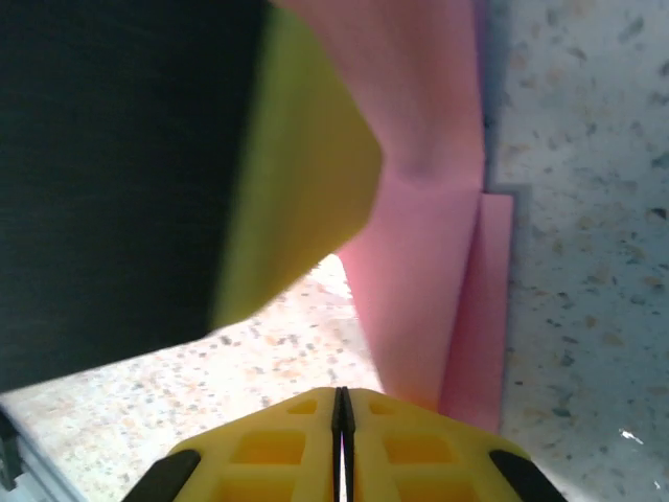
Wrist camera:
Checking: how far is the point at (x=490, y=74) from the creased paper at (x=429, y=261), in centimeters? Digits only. 3.8
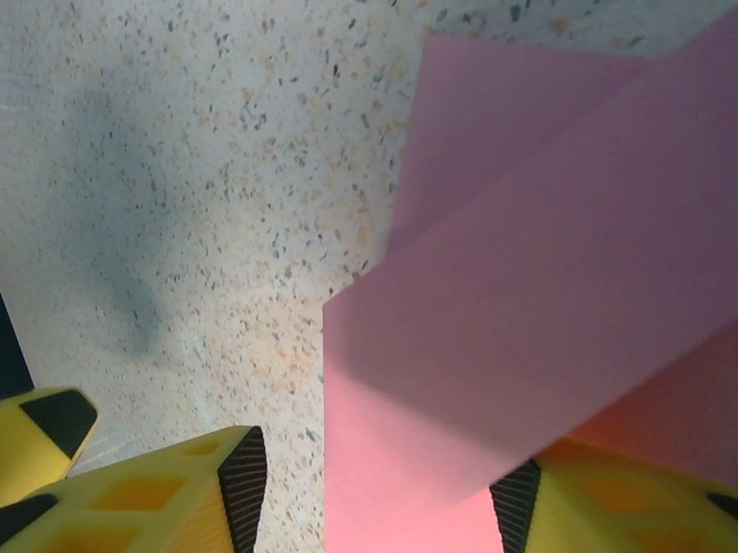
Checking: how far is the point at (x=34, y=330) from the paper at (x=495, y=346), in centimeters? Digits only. 50.1
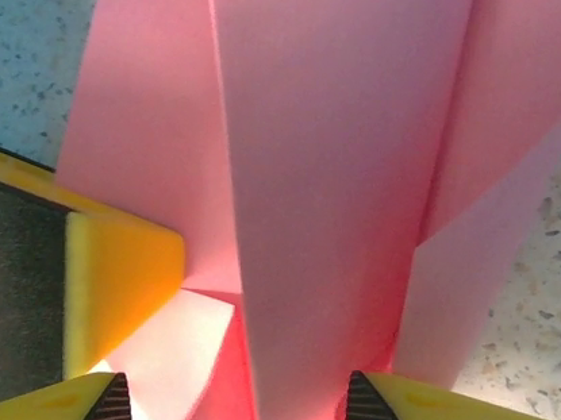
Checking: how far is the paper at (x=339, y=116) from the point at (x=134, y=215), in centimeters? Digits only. 6.6
